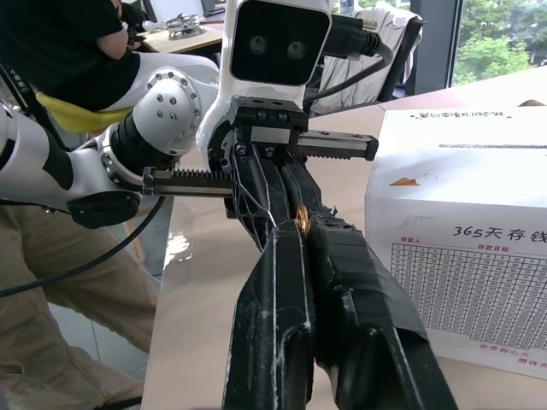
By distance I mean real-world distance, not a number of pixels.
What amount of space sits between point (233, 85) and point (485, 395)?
258 mm

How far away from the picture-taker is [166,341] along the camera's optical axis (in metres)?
0.29

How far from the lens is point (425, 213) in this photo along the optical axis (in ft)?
0.63

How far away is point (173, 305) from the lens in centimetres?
32.4

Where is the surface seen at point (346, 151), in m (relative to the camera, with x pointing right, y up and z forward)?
(0.041, 0.027, 0.184)

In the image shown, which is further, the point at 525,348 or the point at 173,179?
the point at 525,348

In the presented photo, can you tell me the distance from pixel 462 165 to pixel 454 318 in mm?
102

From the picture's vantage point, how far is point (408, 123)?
0.25 m

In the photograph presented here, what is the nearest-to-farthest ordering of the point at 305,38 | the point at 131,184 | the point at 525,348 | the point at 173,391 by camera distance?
the point at 305,38 < the point at 525,348 < the point at 173,391 < the point at 131,184

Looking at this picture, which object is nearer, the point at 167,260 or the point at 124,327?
the point at 167,260

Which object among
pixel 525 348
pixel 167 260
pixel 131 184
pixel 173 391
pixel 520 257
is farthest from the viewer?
pixel 167 260

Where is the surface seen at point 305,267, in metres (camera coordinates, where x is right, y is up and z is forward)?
(0.007, -0.013, 0.068)

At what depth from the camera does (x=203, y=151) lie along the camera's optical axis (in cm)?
18.8

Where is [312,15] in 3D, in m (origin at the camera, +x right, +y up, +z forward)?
(0.018, 0.081, 0.147)

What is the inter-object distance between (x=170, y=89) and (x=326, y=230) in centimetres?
21.7

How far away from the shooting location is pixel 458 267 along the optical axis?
0.661 ft

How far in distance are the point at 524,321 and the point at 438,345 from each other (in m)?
0.06

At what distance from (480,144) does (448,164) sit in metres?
0.03

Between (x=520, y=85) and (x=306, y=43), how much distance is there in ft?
1.84

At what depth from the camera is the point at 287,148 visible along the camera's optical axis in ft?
0.55

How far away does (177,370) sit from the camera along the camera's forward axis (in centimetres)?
27.1

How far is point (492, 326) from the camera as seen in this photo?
0.21 metres

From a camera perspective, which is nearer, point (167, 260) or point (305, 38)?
point (305, 38)
